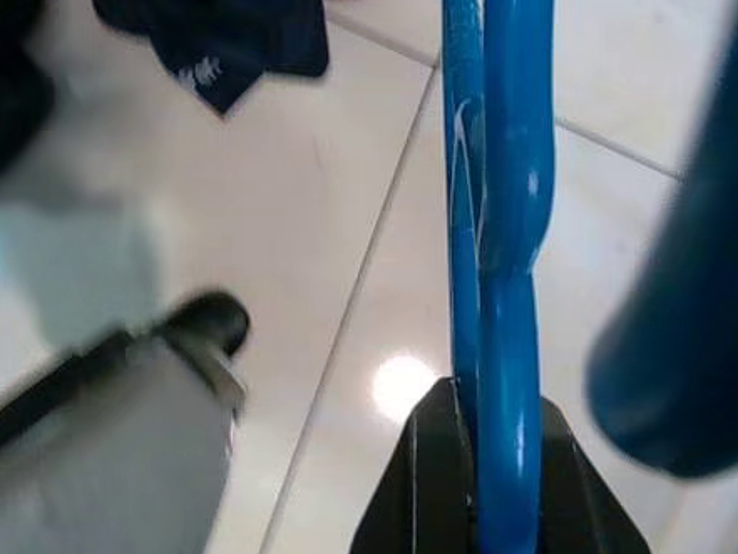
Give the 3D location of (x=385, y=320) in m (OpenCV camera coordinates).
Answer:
(0.018, 0.046, 0.709)

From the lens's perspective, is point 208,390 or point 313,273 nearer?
point 208,390

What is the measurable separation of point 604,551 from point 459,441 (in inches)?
0.80

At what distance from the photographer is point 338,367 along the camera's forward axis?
2.322 ft

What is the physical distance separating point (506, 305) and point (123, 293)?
0.666 m

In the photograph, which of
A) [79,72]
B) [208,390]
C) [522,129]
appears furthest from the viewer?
[79,72]

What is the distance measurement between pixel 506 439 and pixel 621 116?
2.524 feet

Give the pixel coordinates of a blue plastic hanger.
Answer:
(499, 168)

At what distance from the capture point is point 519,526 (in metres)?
0.065

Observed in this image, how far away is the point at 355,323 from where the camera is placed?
70.4 centimetres

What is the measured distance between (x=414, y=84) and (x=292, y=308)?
257mm

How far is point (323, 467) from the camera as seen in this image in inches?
27.97

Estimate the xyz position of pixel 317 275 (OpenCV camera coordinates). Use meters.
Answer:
(-0.052, -0.001, 0.694)

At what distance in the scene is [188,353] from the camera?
0.950 feet

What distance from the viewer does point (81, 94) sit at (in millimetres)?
651

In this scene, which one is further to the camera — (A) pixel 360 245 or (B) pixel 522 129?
(A) pixel 360 245

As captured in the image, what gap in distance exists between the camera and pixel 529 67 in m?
0.061

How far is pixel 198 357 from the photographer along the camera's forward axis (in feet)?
0.969
